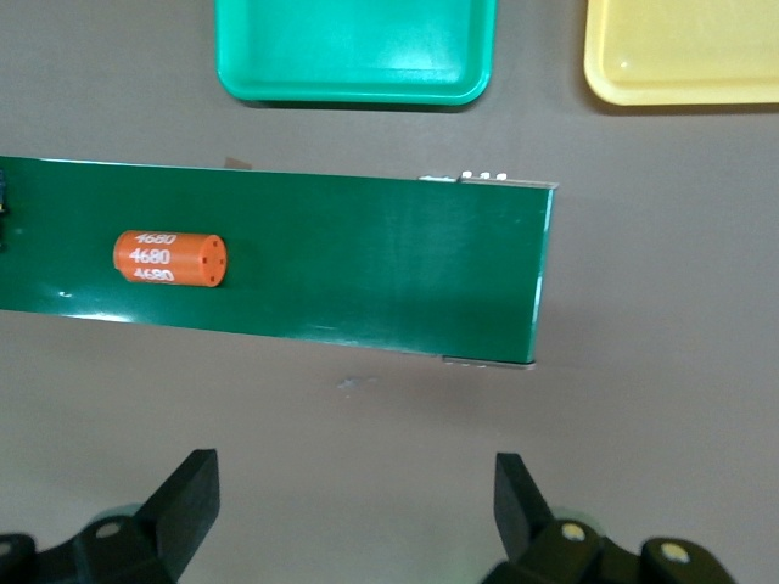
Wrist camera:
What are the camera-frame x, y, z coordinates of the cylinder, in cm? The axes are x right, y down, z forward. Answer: [-20.9, -3.2, 40.0]
